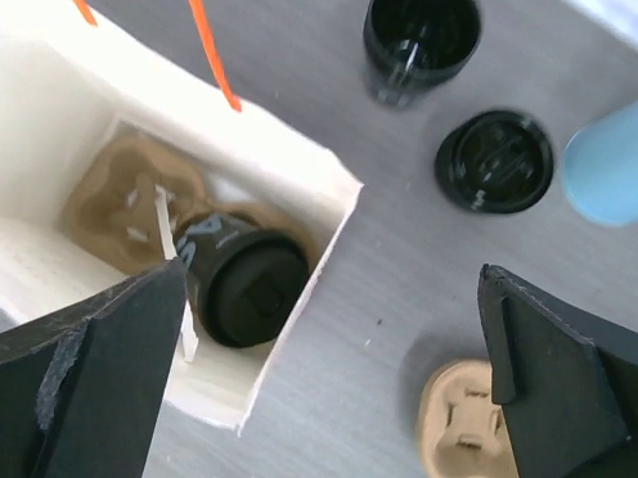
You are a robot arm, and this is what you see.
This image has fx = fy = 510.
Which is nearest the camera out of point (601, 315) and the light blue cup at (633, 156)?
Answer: light blue cup at (633, 156)
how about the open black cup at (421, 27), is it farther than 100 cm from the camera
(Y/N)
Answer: N.
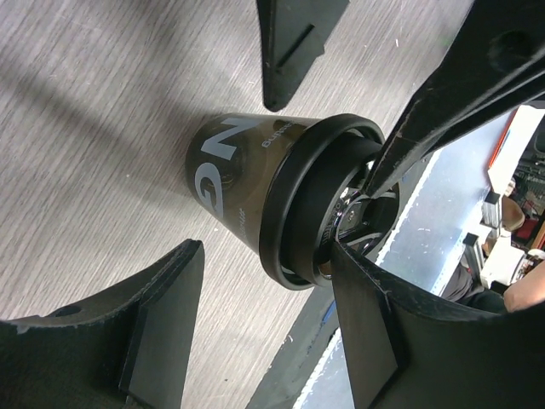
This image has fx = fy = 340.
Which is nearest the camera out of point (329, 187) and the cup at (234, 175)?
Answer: point (329, 187)
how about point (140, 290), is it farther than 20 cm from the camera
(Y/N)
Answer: N.
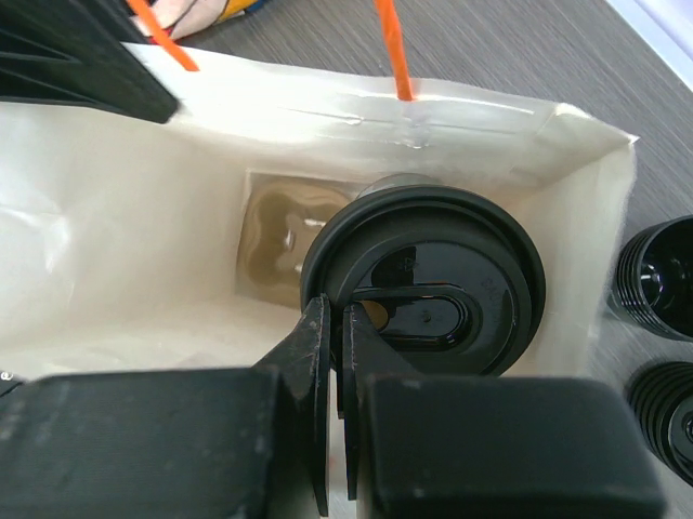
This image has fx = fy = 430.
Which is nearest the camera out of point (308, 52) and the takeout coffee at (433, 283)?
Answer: takeout coffee at (433, 283)
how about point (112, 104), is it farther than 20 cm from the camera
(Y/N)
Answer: N.
